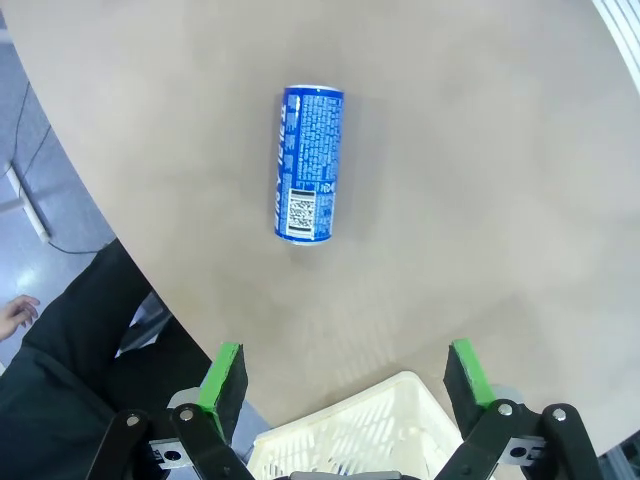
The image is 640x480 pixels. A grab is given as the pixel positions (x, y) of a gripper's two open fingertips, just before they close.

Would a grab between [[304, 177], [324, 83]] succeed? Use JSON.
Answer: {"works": false, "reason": "finger_hits_object"}

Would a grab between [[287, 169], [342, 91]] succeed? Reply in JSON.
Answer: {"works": false, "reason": "finger_hits_object"}

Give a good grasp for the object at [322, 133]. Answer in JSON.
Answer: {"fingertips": [[272, 159], [351, 166]]}

